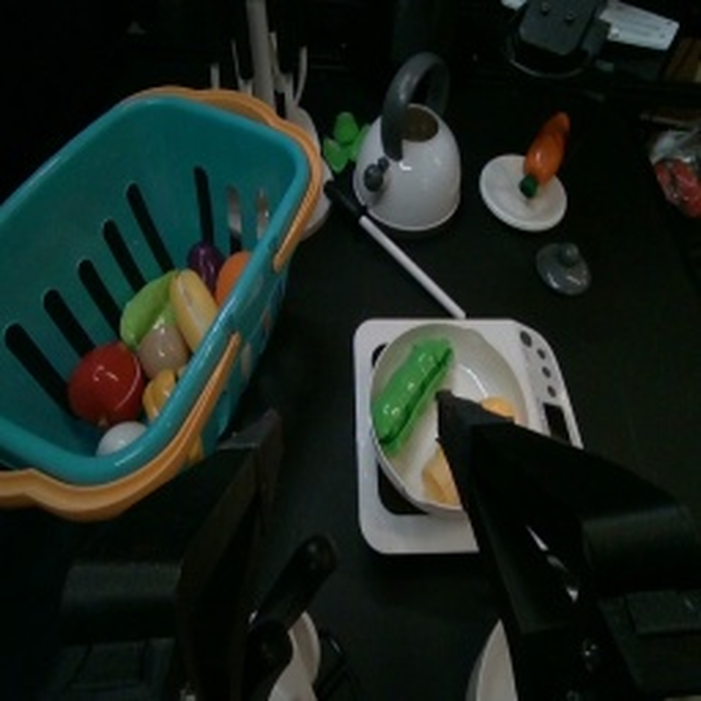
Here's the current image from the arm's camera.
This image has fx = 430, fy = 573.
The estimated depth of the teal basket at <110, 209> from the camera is 34 centimetres.
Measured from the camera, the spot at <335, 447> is 35 centimetres away.
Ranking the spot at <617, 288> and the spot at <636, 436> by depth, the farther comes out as the spot at <617, 288>.
